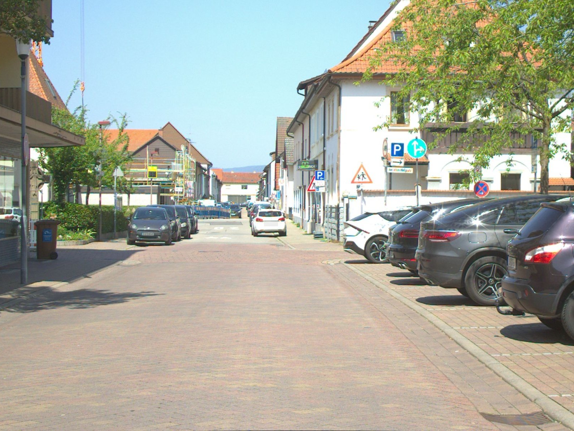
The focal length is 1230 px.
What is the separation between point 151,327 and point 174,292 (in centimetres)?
598

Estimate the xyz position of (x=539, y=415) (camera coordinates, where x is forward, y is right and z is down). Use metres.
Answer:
(9.57, 1.97, 1.54)

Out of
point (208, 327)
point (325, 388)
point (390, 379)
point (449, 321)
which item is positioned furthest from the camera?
point (449, 321)

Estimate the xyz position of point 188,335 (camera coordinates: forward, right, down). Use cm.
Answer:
(1406, -113, 136)

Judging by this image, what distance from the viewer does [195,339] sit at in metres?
13.8

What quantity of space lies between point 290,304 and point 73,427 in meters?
10.2

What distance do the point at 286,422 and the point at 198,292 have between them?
489 inches

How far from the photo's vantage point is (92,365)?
11.5 metres

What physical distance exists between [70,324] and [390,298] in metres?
6.53

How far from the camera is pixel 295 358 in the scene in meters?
12.1

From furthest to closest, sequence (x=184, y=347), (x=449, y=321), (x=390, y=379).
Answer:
(x=449, y=321) > (x=184, y=347) > (x=390, y=379)

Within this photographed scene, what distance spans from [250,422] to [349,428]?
0.70 meters

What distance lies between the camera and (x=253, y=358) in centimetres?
1201

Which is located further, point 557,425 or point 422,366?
point 422,366

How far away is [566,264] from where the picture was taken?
13.0 meters

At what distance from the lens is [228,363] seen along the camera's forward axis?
38.2 ft

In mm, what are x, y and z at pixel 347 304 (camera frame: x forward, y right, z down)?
(18728, 925, 1346)

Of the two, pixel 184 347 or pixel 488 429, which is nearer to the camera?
pixel 488 429

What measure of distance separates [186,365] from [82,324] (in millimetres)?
4342

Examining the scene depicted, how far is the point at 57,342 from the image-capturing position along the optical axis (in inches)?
542

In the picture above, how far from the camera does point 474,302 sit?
18815mm

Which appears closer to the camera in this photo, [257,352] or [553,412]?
[553,412]

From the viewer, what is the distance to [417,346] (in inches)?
533
